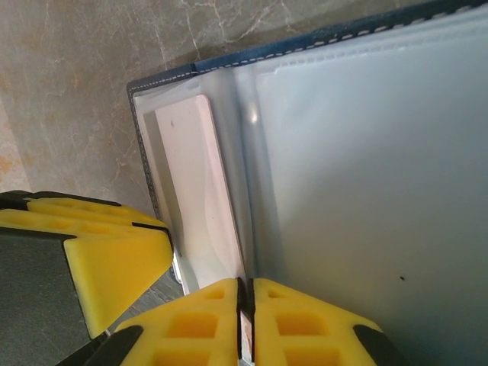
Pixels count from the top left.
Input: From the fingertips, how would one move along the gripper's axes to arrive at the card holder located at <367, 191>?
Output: 1.1 inches right, 1.6 inches up, 0.3 inches back.
